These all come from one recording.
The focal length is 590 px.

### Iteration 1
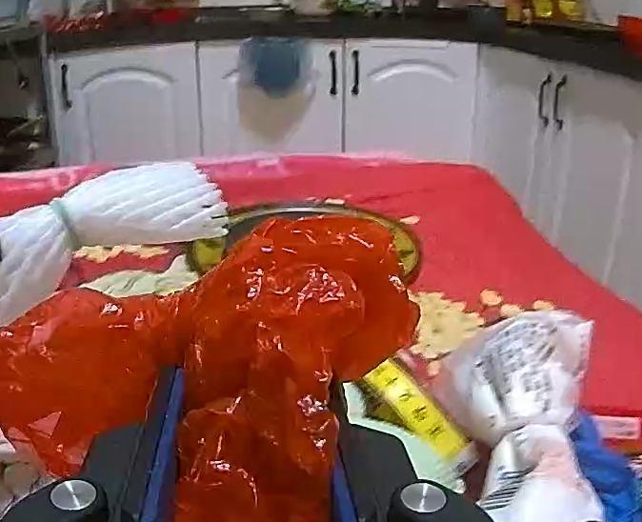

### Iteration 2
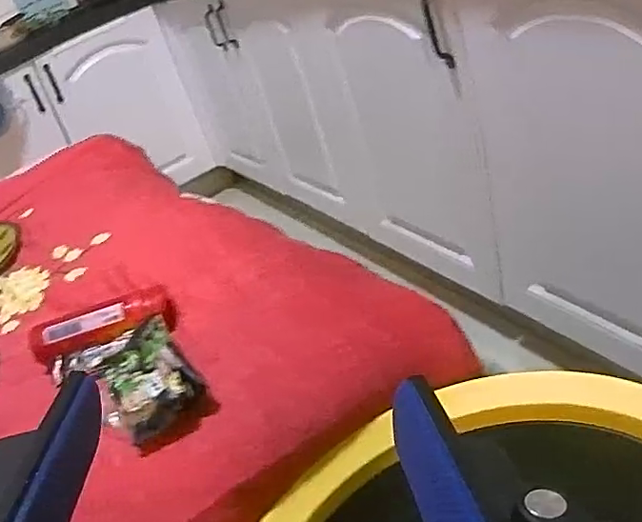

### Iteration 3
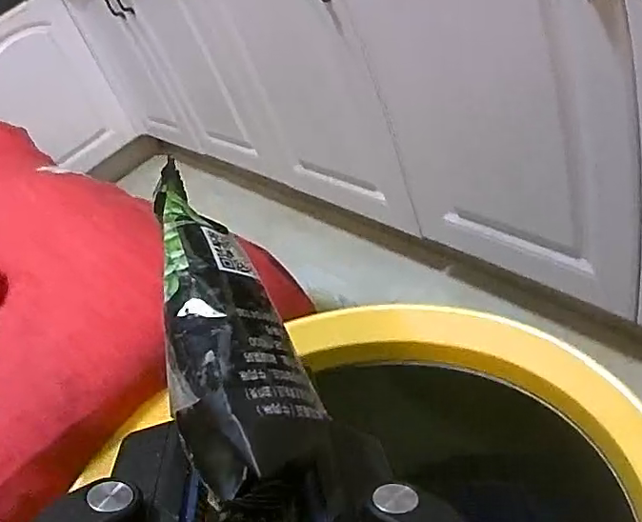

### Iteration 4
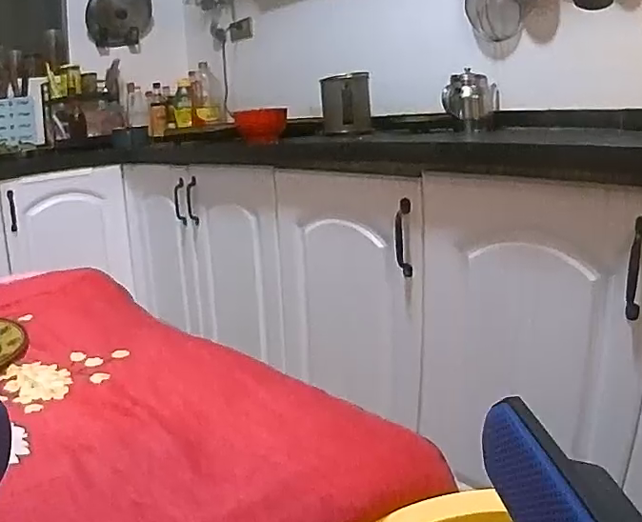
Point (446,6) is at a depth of 1407 mm.
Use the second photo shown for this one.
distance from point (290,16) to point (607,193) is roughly 700 mm
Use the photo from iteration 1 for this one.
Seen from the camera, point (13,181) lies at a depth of 698 mm.
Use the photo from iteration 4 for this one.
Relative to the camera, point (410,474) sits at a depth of 383 mm.
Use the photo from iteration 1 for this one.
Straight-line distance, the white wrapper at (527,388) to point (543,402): 10 mm.
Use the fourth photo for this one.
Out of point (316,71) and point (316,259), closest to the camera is point (316,259).
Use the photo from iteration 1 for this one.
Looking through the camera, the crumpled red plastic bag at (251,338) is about 103 mm away.
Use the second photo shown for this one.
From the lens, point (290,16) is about 1070 mm away.
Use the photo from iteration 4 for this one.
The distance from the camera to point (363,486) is 356 mm.
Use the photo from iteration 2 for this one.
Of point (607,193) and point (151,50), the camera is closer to point (607,193).
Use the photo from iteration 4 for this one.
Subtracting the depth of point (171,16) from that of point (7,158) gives -649 mm.
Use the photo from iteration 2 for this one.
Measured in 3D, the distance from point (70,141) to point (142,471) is 1589 mm.
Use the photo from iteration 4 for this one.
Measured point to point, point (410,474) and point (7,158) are 1792 mm apart.
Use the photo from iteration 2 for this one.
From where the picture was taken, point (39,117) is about 1548 mm away.
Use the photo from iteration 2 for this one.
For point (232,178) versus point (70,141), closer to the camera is point (70,141).
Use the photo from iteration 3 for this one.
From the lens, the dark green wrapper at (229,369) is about 85 mm away.
